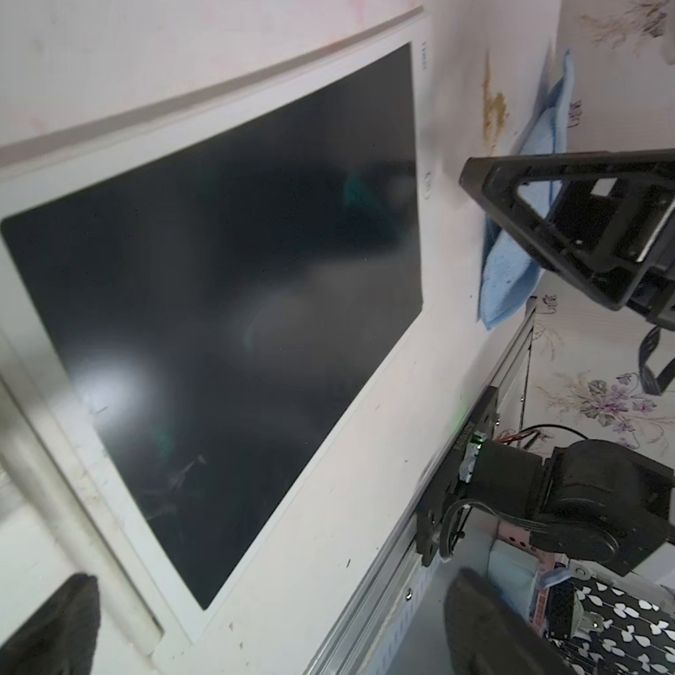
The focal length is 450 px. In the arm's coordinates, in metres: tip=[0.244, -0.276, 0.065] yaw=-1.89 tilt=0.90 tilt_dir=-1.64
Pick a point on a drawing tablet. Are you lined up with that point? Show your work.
Drawing tablet: pixel (197, 333)
Where the gripper would land if it went straight down: (122, 488)
Offset right in the picture: about 0.031 m
Offset up in the picture: about 0.038 m
Picture right, in the arm's axes = (cos(yaw), sin(yaw)) = (cos(-1.89), sin(-1.89)) = (-0.314, -0.949)
Picture up, in the arm's axes = (-sin(yaw), cos(yaw)) = (0.949, -0.314)
Move = offset right * picture right + offset up * picture up = 0.031 * (-0.314, -0.949) + 0.038 * (0.949, -0.314) = (0.026, -0.041) m
Goal = tip + move = (0.244, -0.276) + (0.026, -0.041) = (0.270, -0.317) m
Length of the move = sqrt(0.026^2 + (-0.041)^2) = 0.049 m
Lined up (within 0.02 m)? 0.049 >= 0.02, so no
